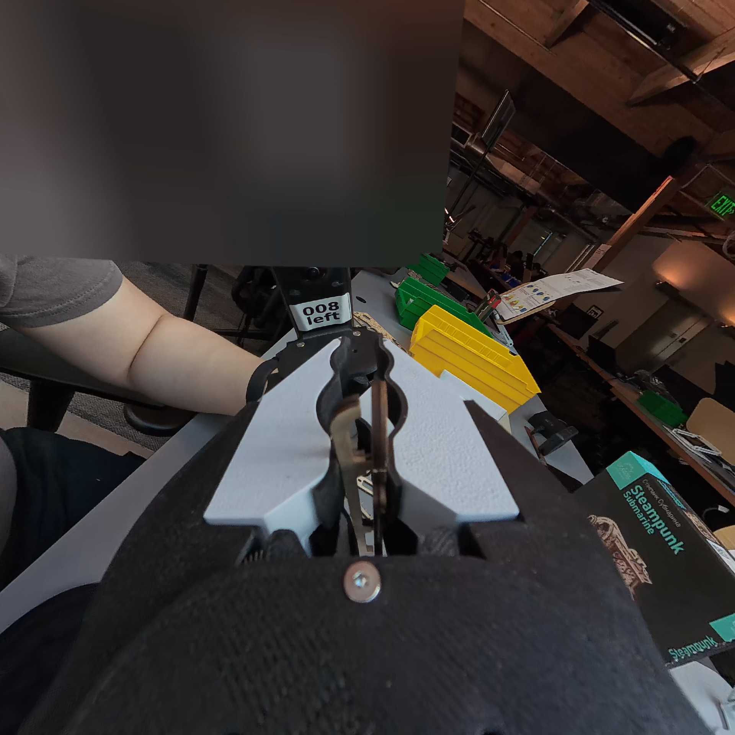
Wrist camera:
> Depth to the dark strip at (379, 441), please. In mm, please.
Approx. 82 millimeters
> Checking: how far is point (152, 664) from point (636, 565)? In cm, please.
Approx. 47.2 centimeters
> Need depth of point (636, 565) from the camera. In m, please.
Approx. 0.338 meters
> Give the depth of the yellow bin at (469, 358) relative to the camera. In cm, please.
Approx. 67.8 centimeters
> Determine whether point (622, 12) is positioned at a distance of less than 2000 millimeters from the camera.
No
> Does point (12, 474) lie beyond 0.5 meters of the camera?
No
